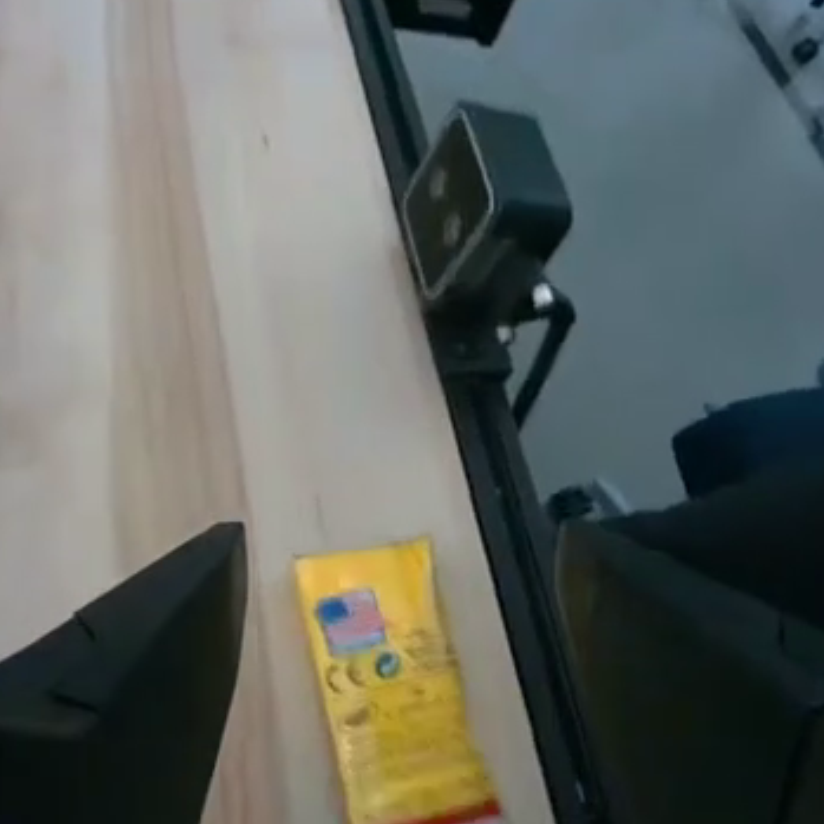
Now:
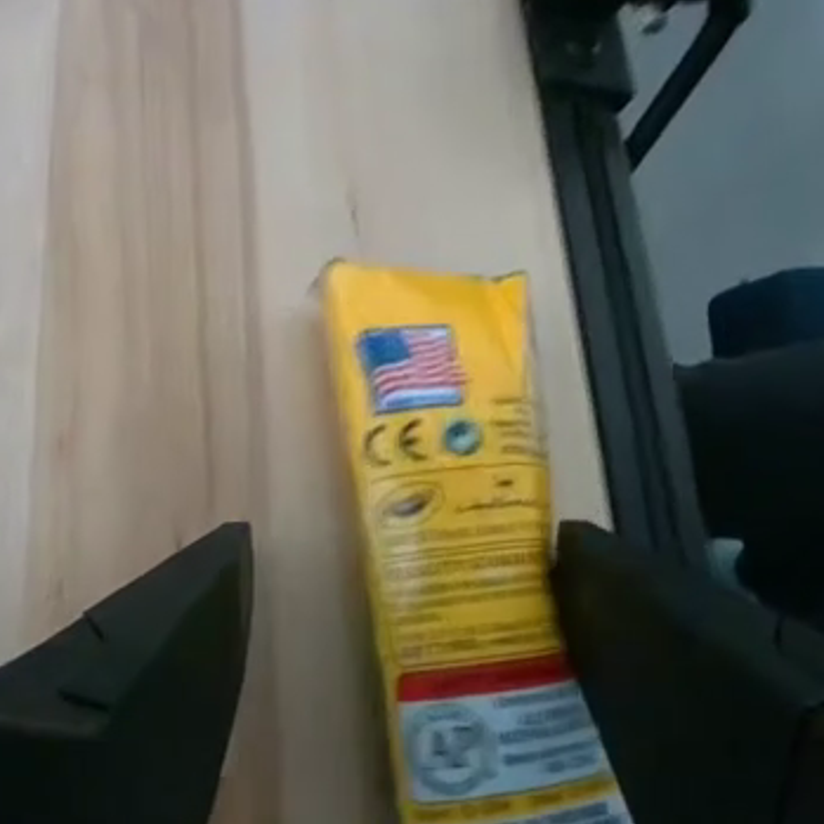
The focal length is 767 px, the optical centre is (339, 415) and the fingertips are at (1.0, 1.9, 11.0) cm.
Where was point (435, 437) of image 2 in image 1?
[370, 668]
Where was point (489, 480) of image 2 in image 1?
[408, 691]
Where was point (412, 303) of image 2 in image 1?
[347, 575]
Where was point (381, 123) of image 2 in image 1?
[330, 436]
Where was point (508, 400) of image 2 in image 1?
[417, 632]
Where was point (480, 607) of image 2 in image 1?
[413, 779]
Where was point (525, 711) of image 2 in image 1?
out of view
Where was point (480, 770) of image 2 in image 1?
out of view
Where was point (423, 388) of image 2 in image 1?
[360, 635]
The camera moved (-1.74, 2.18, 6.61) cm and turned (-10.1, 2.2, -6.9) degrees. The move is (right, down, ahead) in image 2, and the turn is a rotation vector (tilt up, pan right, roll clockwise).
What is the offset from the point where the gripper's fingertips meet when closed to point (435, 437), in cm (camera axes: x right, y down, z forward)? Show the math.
Match in image 1: (370, 668)
Lens distortion: small
Corrected for the turn = (370, 668) rotated by (10.1, -2.2, 6.9) degrees = (318, 525)
Parallax in x = 318 - 435 = -117 px
Pixels from centre = 318 - 339 = -21 px
Depth = (focal length * move right - pixels from centre * move ahead) / parallax = (767 * (-1.74) - (-21) * 6.61) / (-117) = (-1334.58 - (-138.81)) / (-117) = -1195.77 / (-117) = 10.2 cm
Right of the camera = (x - centre x) * depth / focal length = (435 - 339) * 10.2 / 767 = 1.3 cm
Down from the camera = (y - centre y) * depth / focal length = (437 - 415) * 10.2 / 767 = 0.3 cm
Offset = (right, down, depth) - fingertips = (1.3, 0.3, 10.2) - (1.0, 1.9, 11.0) = (0.3, -1.6, -0.8) cm
Would closing now pinch that exact spot? maybe
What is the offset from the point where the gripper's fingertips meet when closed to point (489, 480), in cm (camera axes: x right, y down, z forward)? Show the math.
Match in image 1: (408, 691)
Lens distortion: small
Corrected for the turn = (408, 691) rotated by (10.1, -2.2, 6.9) degrees = (352, 550)
Parallax in x = 352 - 489 = -137 px
Pixels from centre = 352 - 339 = 13 px
Depth = (focal length * move right - pixels from centre * move ahead) / parallax = (767 * (-1.74) - 13 * 6.61) / (-137) = (-1334.58 - 85.93) / (-137) = -1420.51 / (-137) = 10.4 cm
Right of the camera = (x - centre x) * depth / focal length = (489 - 339) * 10.4 / 767 = 2.0 cm
Down from the camera = (y - centre y) * depth / focal length = (480 - 415) * 10.4 / 767 = 0.9 cm
Offset = (right, down, depth) - fingertips = (2.0, 0.9, 10.4) - (1.0, 1.9, 11.0) = (1.0, -1.0, -0.6) cm
Would closing now pinch that exact spot? maybe
